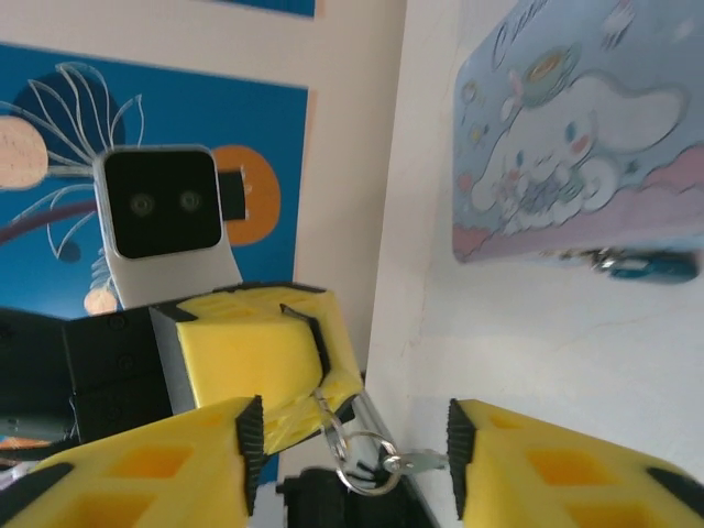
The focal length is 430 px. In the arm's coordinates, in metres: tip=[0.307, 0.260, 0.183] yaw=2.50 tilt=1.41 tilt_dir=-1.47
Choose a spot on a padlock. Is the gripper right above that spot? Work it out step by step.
Padlock: pixel (649, 265)
Where the gripper would land: right of the picture
Error right in the picture ≈ -0.048 m
Error up in the picture ≈ 0.066 m
Picture right, in the arm's axes = (cos(yaw), sin(yaw)) = (cos(2.50), sin(2.50)) = (-0.801, 0.598)
Picture up, in the arm's axes = (-sin(yaw), cos(yaw)) = (-0.598, -0.801)
Move = error right × picture right + error up × picture up = -0.048 × (-0.801, 0.598) + 0.066 × (-0.598, -0.801) = (-0.001, -0.082) m
Goal = tip + move = (0.307, 0.260) + (-0.001, -0.082) = (0.306, 0.178) m
Distance to move = √((-0.001)² + (-0.082)²) = 0.082 m
Lined up (within 0.02 m)? 0.082 ≥ 0.02, so no
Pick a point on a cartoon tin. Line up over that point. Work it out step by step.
Cartoon tin: pixel (583, 143)
Where the gripper would land: right of the picture
Error right in the picture ≈ -0.020 m
Error up in the picture ≈ 0.101 m
Picture right, in the arm's axes = (cos(yaw), sin(yaw)) = (cos(2.50), sin(2.50)) = (-0.801, 0.598)
Picture up, in the arm's axes = (-sin(yaw), cos(yaw)) = (-0.598, -0.801)
Move = error right × picture right + error up × picture up = -0.020 × (-0.801, 0.598) + 0.101 × (-0.598, -0.801) = (-0.044, -0.093) m
Goal = tip + move = (0.307, 0.260) + (-0.044, -0.093) = (0.263, 0.167) m
Distance to move = √((-0.044)² + (-0.093)²) = 0.103 m
Lined up to begin with (within 0.02 m)? 0.103 ≥ 0.02, so no
